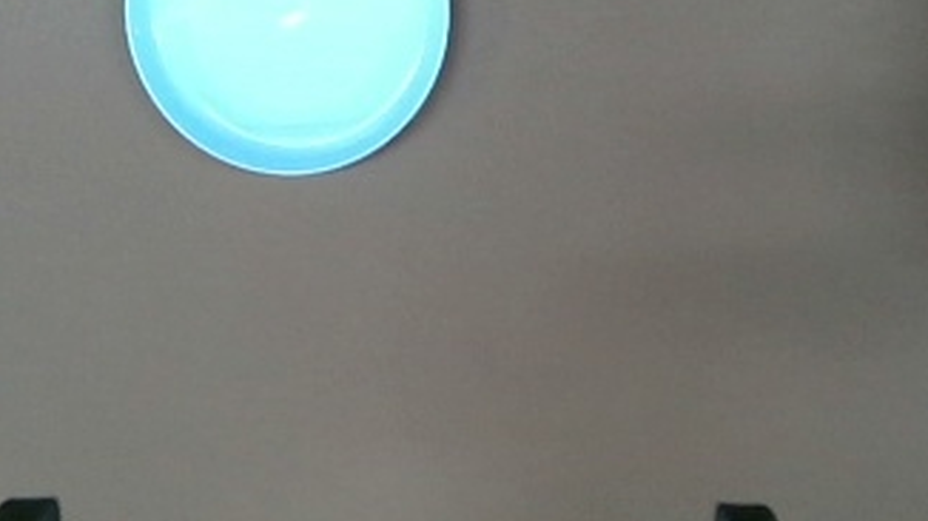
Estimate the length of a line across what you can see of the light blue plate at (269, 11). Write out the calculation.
Real span ≈ 18.3 cm
Opposite edges: (126, 11), (448, 11)
Span in the image = 448 − 126 = 322 px
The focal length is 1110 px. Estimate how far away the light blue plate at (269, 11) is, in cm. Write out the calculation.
Depth = focal length × real span ÷ span in the image = 1110 × 18.3 ÷ 322 = 63.1 cm
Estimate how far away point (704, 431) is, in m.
0.66
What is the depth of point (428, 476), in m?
0.68
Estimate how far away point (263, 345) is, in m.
0.67
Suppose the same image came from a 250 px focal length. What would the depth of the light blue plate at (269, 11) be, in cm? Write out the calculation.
Depth = focal length × real span ÷ span in the image = 250 × 18.3 ÷ 322 = 14.2 cm
